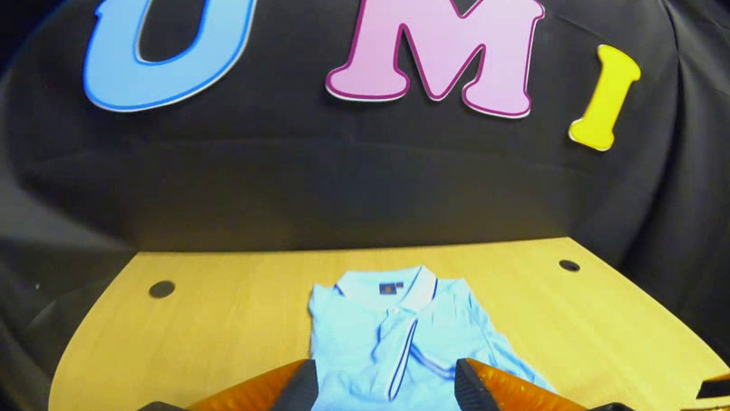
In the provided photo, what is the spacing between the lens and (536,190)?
0.533 metres

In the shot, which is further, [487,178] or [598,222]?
[598,222]

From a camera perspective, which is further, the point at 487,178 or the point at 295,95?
the point at 487,178

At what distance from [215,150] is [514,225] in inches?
23.66

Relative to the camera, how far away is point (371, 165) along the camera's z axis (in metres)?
0.444

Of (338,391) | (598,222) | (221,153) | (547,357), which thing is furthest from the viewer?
(598,222)

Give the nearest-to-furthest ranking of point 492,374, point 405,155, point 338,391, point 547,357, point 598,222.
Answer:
point 492,374
point 338,391
point 547,357
point 405,155
point 598,222

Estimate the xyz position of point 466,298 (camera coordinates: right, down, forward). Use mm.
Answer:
(154, 159, 396)

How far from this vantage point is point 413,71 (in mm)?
369

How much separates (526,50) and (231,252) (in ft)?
2.235

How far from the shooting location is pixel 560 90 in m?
0.420

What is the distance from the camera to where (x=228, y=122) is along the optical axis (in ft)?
1.171

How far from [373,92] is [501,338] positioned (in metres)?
0.411

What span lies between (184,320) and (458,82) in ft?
1.869

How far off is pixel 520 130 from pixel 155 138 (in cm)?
60.6

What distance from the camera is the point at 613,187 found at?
557mm

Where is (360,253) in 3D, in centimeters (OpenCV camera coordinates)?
(-0.9, 10.2, 53.3)

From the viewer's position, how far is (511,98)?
1.363ft

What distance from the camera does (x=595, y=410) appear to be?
0.158ft

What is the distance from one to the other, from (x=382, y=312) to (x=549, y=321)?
0.868ft

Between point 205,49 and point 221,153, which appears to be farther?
point 221,153

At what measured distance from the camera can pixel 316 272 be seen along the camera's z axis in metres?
0.467

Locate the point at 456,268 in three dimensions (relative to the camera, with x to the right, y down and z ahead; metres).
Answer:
(0.167, 0.129, 0.493)
